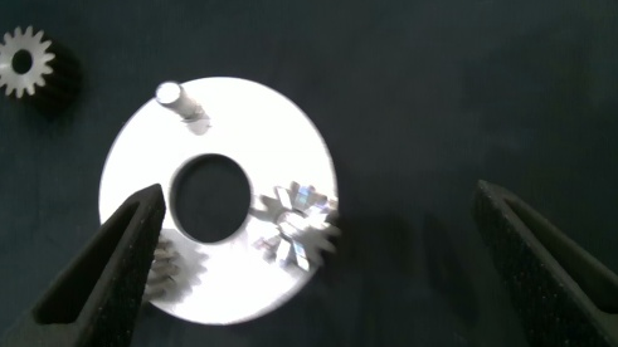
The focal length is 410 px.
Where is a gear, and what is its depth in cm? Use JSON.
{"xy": [37, 73], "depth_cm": 23.7}
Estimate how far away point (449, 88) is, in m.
0.213
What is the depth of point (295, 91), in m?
0.229
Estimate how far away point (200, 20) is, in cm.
24.3
